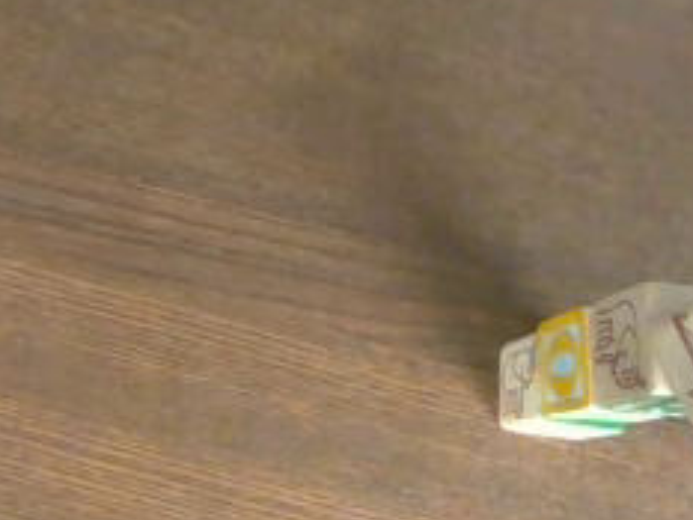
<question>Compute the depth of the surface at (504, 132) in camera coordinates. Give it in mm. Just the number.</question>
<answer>371</answer>
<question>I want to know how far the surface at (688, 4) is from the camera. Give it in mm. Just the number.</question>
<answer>411</answer>
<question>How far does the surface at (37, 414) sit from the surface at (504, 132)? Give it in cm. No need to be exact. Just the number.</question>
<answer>20</answer>
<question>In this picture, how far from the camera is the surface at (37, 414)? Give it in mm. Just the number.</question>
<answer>296</answer>
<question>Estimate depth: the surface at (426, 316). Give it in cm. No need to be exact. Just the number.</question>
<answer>34</answer>
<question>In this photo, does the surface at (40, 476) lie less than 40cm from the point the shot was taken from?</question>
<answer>Yes</answer>
